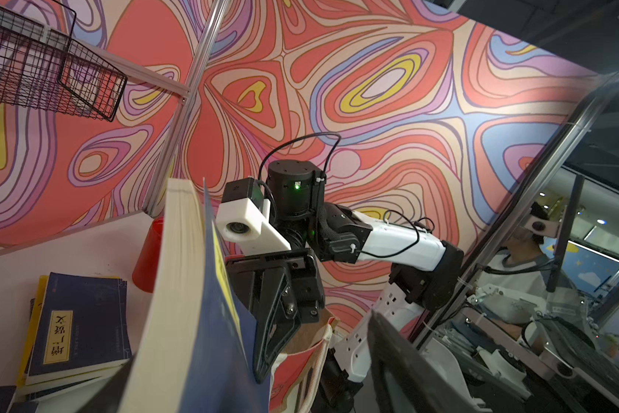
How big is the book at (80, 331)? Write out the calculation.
Real span: about 18.3 cm
Edges: (77, 374), (86, 276)
Span in the image = sqrt((86 - 77)^2 + (374 - 276)^2) = 98 px
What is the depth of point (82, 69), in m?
0.545
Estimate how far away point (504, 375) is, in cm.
101.4
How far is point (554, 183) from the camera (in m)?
0.644
